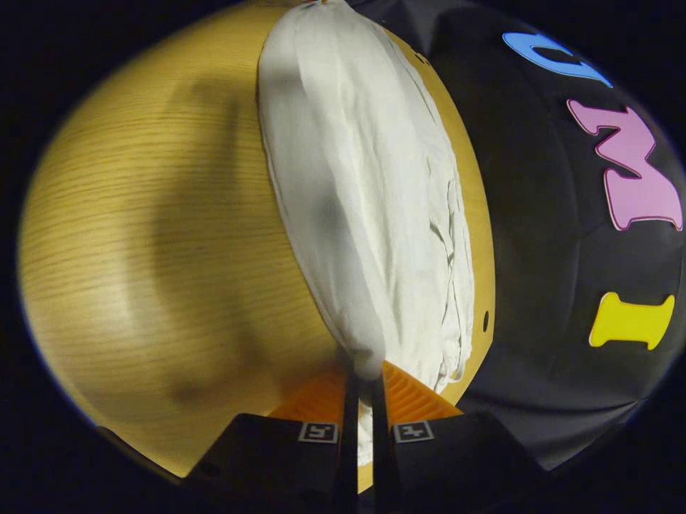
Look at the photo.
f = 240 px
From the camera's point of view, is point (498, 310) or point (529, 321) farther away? point (498, 310)
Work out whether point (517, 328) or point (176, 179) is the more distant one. point (517, 328)
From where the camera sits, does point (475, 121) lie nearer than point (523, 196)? no
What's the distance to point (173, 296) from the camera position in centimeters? 7.4cm
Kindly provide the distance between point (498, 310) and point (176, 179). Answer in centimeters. 71.0cm
